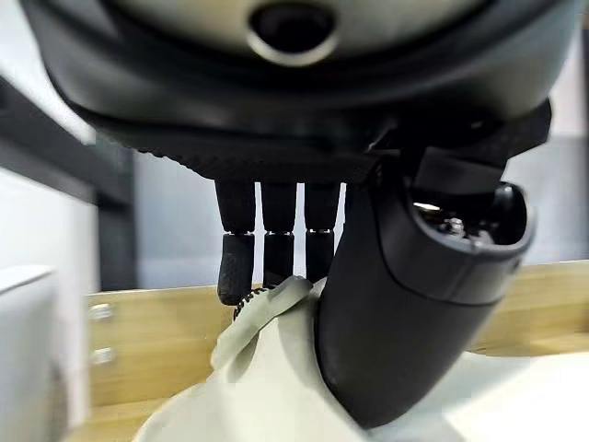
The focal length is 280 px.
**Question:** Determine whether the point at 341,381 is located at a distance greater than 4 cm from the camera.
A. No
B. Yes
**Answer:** B

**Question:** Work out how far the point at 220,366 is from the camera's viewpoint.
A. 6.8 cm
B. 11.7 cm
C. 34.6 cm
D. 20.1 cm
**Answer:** B

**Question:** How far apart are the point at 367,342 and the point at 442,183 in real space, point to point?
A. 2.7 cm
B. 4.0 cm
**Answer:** B

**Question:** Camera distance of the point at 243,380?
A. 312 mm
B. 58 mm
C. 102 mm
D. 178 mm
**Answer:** C

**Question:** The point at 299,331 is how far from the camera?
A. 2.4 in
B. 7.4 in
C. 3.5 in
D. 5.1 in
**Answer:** C

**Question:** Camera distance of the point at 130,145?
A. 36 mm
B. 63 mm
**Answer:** B

